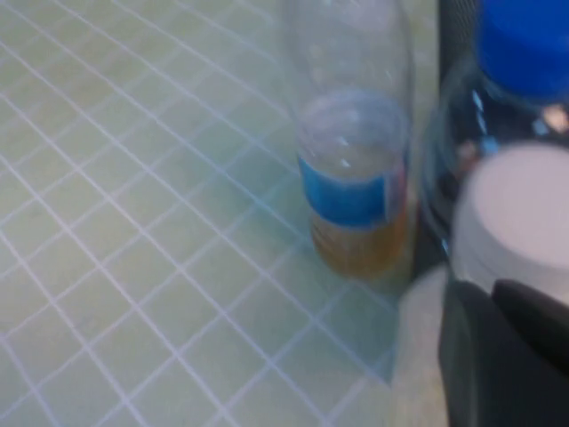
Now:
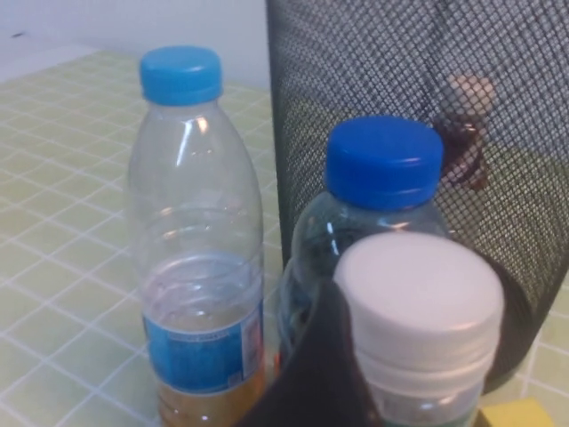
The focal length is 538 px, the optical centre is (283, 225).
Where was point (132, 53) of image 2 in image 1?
out of view
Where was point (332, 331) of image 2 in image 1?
on the gripper
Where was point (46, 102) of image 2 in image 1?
out of view
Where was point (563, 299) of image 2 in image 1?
out of view
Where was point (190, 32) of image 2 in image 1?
out of view
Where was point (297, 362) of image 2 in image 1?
on the gripper
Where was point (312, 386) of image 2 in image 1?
on the gripper
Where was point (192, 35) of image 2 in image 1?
out of view
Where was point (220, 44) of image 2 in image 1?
out of view
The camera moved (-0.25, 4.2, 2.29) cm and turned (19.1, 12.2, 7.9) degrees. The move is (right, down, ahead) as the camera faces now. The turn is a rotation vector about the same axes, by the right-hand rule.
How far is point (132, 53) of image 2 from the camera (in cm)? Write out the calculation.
Match in image 1: out of view, so can't triangulate
Depth ≈ 87.5 cm
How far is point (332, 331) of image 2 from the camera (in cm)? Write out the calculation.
Match in image 1: it moves with the camera, so can't triangulate
Depth ≈ 8.8 cm
